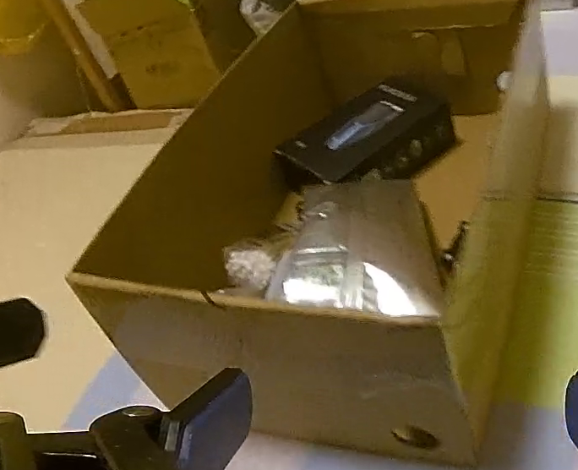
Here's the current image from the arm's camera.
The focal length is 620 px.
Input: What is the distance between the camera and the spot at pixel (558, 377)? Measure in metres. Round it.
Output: 0.33
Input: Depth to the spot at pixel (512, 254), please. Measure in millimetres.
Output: 356
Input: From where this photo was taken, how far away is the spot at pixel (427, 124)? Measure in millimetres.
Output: 483
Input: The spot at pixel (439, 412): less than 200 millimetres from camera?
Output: No
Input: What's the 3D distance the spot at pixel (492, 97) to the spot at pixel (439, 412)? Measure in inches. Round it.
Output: 13
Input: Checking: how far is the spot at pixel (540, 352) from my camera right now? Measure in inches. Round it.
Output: 14
